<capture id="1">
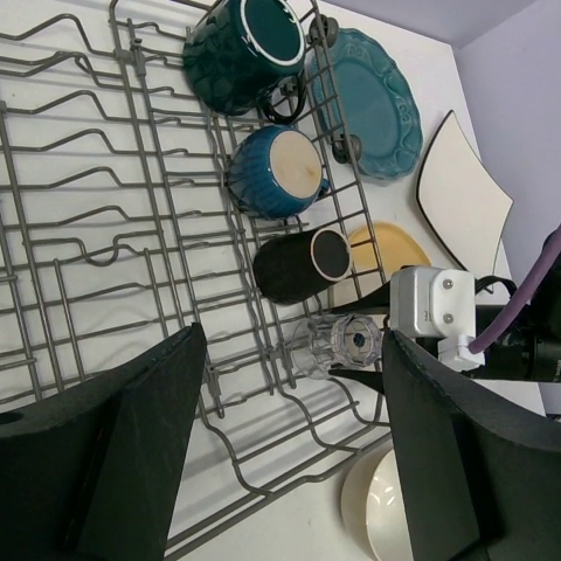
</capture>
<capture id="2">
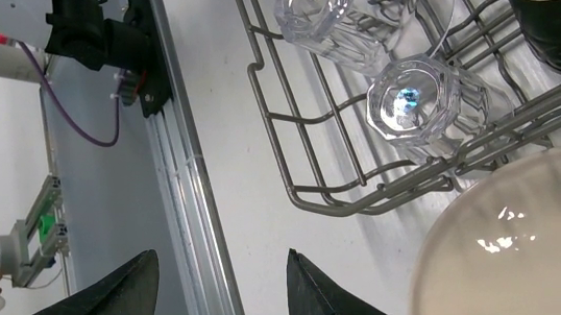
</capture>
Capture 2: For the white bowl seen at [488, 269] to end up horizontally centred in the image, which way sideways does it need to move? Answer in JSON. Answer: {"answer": "left"}
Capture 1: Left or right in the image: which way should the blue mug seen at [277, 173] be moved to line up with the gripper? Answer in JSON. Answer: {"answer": "right"}
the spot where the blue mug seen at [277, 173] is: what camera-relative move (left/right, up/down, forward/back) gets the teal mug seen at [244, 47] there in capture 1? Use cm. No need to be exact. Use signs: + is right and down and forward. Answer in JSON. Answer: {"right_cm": 3, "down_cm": 10, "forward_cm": 2}
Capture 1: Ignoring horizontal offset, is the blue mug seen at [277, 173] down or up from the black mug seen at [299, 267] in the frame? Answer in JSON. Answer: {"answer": "up"}
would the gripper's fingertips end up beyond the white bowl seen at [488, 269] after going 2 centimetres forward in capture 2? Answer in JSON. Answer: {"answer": false}
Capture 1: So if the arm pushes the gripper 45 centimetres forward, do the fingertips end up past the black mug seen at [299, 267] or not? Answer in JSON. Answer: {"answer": true}
